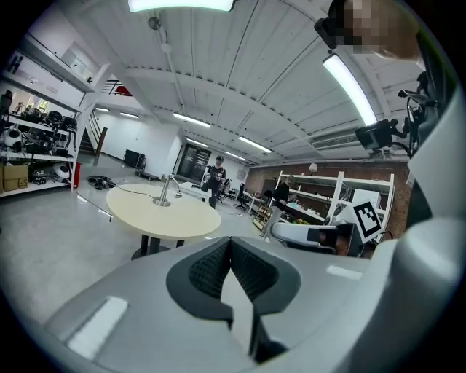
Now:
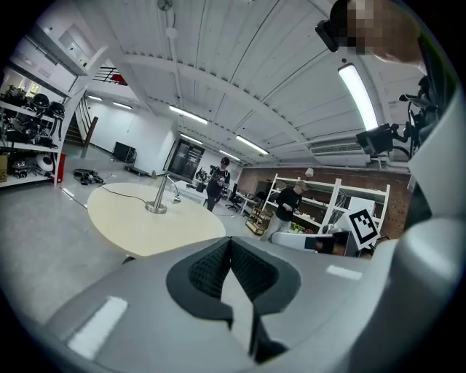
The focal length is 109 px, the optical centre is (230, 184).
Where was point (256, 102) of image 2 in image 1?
[253, 103]
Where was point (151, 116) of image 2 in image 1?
[157, 124]
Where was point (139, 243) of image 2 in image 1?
[146, 223]
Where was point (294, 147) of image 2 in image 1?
[296, 143]
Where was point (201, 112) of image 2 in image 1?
[203, 117]
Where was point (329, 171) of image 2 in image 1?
[333, 165]
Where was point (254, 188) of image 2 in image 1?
[261, 187]
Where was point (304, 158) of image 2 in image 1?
[308, 154]
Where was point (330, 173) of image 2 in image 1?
[334, 166]
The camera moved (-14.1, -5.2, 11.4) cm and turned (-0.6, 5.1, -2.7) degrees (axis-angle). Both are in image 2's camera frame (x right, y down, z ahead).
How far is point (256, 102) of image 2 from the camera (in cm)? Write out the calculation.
In image 1: (253, 103)
Lens distortion: too large to triangulate
Depth ≈ 192.7 cm
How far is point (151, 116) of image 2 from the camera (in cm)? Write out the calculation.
In image 1: (157, 124)
Lens distortion: too large to triangulate
Depth ≈ 350.7 cm
